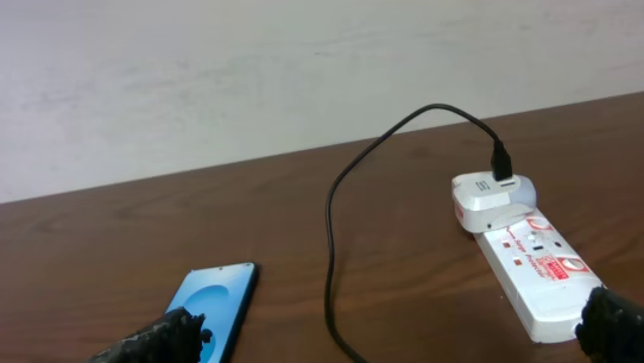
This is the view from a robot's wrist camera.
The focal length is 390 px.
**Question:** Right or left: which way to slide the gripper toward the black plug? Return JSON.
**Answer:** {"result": "right"}

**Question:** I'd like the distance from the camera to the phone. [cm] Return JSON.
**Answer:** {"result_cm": 34.2}

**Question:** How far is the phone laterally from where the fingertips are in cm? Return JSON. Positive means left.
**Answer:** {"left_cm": 14.5}

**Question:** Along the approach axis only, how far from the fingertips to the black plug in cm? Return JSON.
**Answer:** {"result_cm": 25.1}

